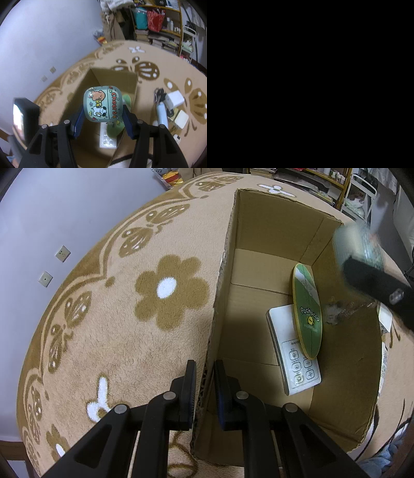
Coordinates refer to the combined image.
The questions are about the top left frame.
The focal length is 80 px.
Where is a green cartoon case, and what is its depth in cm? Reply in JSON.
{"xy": [102, 103], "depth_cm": 9.9}
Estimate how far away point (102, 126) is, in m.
0.213
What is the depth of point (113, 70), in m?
0.202
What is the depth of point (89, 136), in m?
0.212
